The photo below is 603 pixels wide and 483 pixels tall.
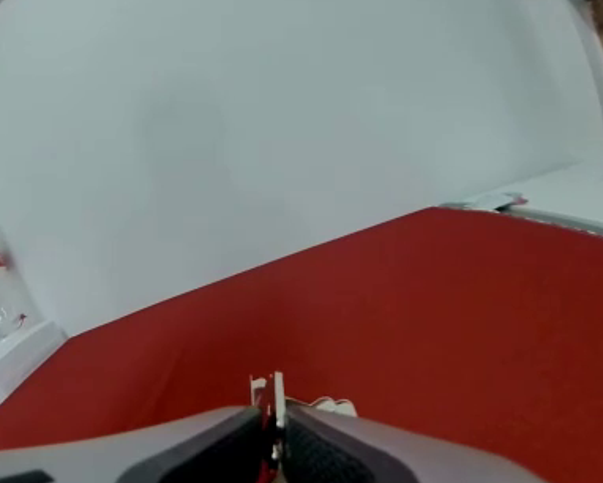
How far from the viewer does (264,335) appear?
26.9cm

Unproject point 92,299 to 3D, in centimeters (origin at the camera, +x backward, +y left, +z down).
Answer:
(-51.0, 59.1, 14.1)

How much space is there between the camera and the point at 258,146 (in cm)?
54.2

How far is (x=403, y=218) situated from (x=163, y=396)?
0.611 meters

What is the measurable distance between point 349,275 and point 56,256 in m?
0.773

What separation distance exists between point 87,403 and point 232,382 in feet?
0.769

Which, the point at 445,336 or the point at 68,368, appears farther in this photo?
the point at 68,368

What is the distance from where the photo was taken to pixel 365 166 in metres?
0.590

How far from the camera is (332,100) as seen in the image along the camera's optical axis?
0.554m

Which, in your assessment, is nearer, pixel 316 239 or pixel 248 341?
pixel 248 341

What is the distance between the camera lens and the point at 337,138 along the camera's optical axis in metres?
0.569

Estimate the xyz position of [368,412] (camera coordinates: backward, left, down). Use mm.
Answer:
(-137, -50, 114)

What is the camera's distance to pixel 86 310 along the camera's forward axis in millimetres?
508

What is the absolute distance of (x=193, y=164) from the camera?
0.521m

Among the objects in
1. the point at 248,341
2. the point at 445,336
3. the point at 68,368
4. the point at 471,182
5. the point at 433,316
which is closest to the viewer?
the point at 445,336

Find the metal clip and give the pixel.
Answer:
(270, 396)

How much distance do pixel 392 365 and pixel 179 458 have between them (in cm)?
17.3

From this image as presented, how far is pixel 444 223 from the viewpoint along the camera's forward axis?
0.471m
